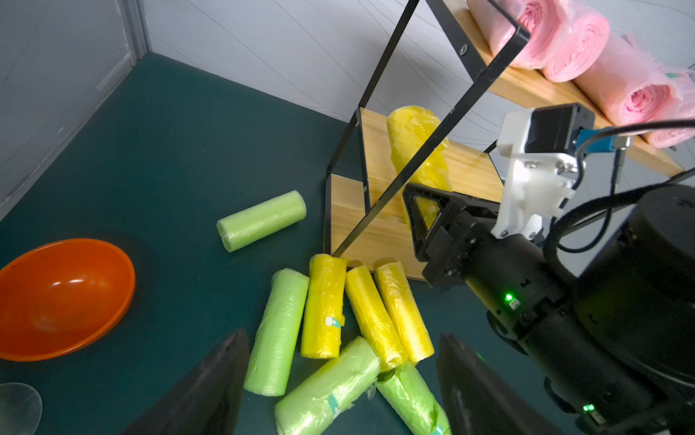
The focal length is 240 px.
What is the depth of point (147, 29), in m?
0.52
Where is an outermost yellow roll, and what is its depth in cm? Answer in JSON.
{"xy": [392, 281], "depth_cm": 40.2}
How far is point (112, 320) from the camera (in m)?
0.24
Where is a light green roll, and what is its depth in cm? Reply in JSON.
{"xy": [252, 224], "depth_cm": 37.0}
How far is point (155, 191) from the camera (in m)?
0.38
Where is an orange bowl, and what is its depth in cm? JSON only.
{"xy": [68, 284], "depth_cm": 27.1}
